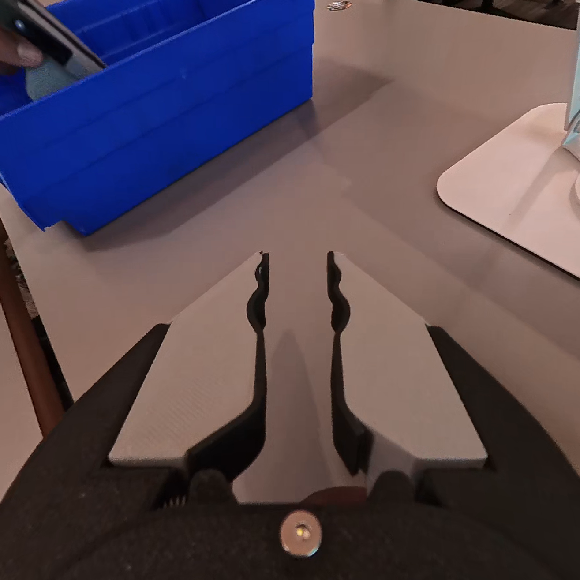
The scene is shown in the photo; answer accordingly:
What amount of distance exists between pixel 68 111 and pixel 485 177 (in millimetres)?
292

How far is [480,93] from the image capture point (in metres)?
0.333

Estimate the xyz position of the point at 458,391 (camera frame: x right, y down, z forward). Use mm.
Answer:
(36, 22, 75)

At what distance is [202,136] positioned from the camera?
0.312 m

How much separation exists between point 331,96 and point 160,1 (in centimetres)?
22.5

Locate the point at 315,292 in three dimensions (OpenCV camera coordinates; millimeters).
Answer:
(17, 2, 229)

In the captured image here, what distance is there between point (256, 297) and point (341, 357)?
34 millimetres

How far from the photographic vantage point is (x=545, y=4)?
2141mm

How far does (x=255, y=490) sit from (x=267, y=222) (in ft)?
0.593

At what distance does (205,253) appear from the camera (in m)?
0.266

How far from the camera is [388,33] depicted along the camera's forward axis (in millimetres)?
443

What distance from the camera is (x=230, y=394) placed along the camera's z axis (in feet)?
0.247

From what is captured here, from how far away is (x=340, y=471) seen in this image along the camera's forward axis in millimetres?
167

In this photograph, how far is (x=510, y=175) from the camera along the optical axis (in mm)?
258

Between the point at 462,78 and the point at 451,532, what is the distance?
1.377 ft

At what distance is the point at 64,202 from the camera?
26.7 centimetres

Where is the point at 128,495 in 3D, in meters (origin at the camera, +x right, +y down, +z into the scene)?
(-0.026, 0.033, 0.058)

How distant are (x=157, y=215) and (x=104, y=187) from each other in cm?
4.3
